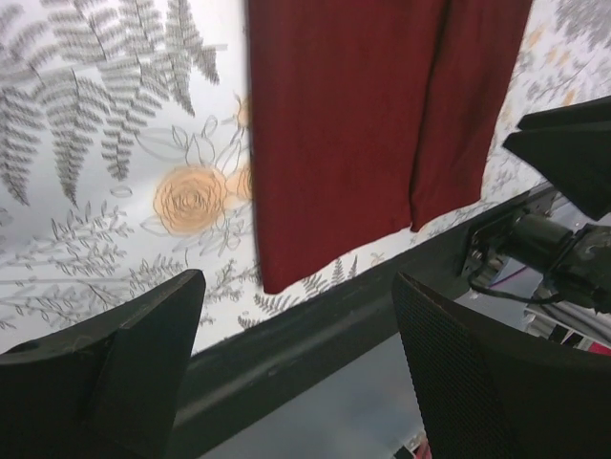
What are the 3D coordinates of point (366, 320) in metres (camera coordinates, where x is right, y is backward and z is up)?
(0.069, -0.377, -0.088)

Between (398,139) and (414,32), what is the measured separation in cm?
6.8

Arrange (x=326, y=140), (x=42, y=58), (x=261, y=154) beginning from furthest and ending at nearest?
(x=326, y=140), (x=261, y=154), (x=42, y=58)

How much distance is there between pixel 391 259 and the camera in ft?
1.148

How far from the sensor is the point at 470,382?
0.080 m

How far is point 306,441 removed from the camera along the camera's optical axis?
17.02 inches

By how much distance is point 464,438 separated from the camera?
0.083m

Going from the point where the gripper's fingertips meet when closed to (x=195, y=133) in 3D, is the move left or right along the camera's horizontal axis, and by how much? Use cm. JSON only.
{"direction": "left", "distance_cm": 4.9}

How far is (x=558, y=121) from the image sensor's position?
0.261 m

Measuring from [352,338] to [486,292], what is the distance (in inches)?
8.94

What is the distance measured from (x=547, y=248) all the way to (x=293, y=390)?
326mm

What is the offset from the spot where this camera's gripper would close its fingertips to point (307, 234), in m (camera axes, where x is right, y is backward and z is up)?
(0.008, -0.105, 0.017)

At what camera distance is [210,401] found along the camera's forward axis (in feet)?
0.952

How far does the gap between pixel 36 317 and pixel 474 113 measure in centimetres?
32.7

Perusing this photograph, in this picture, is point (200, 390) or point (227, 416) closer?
point (200, 390)

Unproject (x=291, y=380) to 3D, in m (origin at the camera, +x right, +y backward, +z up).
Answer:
(-0.006, -0.346, -0.136)

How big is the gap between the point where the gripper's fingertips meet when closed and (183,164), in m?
0.085

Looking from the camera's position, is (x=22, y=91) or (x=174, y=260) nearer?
(x=22, y=91)

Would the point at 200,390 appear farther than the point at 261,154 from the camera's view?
Yes

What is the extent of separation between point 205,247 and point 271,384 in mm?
170

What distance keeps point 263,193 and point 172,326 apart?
11.8 centimetres

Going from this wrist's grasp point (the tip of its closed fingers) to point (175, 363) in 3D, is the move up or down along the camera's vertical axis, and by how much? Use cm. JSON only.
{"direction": "down", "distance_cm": 2.3}

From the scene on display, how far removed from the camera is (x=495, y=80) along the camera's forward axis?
0.979 ft

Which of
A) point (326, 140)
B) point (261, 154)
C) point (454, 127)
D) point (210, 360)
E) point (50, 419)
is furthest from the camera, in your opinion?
point (454, 127)

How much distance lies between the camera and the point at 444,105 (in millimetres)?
276

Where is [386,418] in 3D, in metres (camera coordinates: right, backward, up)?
(0.133, -0.563, -0.280)

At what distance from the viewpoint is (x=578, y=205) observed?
0.253 m
